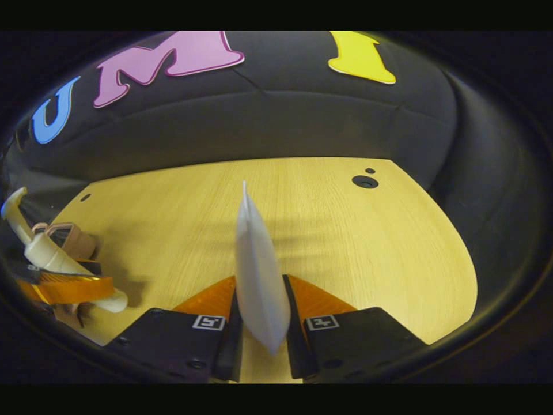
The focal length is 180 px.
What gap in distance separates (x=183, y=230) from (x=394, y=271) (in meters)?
0.331

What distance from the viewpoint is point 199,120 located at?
32.7 centimetres

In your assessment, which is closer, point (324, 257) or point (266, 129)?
point (324, 257)

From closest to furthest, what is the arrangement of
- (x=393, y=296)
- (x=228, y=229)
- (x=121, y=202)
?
(x=393, y=296) < (x=228, y=229) < (x=121, y=202)

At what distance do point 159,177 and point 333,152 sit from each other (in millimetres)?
478

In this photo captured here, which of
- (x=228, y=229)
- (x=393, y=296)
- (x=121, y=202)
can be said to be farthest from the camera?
(x=121, y=202)

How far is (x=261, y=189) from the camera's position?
31.8 cm

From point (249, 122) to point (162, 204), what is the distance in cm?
28.0

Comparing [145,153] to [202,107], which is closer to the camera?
[202,107]

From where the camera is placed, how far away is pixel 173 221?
263mm

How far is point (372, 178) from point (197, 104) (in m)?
0.437

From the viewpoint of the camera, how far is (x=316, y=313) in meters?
0.080

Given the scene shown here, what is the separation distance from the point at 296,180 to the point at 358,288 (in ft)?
0.813

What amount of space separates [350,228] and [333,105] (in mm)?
307

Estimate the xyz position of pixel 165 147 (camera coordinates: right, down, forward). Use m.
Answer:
(-0.298, -0.198, 0.375)

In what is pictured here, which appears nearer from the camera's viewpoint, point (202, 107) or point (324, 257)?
point (324, 257)

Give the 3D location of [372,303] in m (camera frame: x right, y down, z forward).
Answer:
(0.121, 0.126, 0.152)

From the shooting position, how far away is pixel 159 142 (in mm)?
355

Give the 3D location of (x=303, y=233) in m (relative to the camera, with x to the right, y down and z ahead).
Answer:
(0.038, 0.040, 0.242)

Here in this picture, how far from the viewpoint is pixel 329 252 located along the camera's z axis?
0.217m

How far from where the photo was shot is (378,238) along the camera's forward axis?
0.752 feet

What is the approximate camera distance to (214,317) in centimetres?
6.6

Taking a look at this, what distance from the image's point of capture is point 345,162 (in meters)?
0.409
